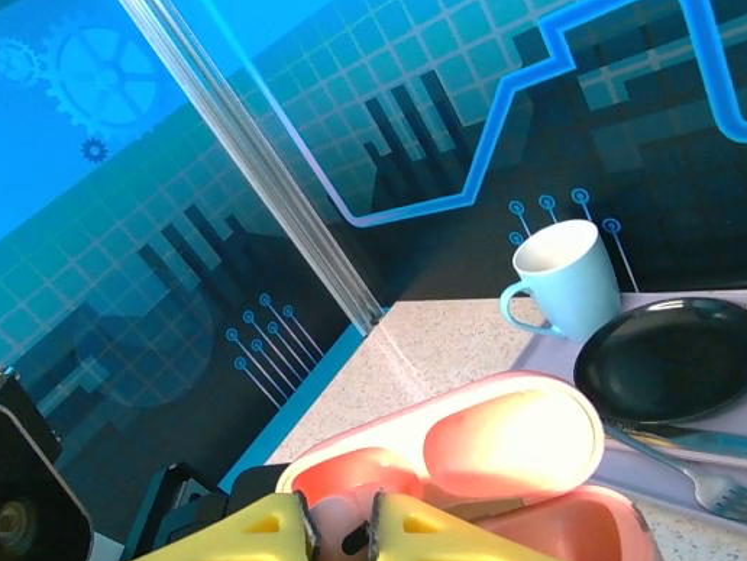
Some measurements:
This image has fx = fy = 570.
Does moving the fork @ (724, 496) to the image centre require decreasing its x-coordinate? yes
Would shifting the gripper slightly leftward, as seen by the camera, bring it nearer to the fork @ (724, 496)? no
